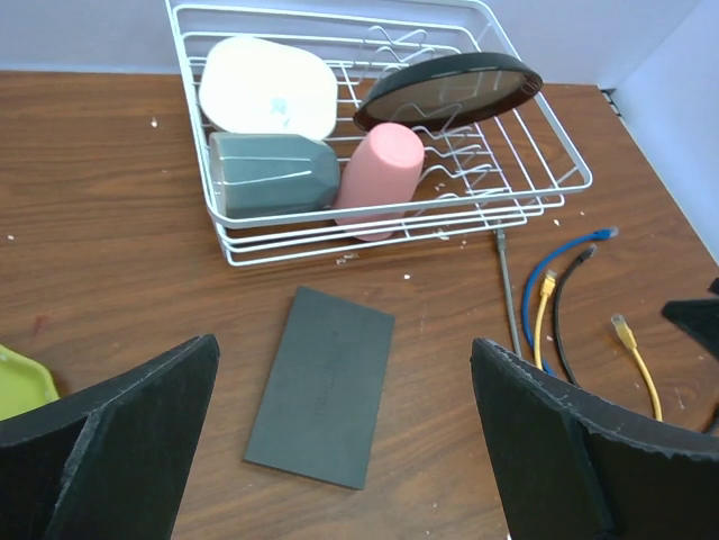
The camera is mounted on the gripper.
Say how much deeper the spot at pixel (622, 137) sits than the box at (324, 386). 36.4 centimetres
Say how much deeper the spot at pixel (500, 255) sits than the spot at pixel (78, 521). 45.5 centimetres
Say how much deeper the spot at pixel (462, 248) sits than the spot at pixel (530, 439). 43.1 centimetres
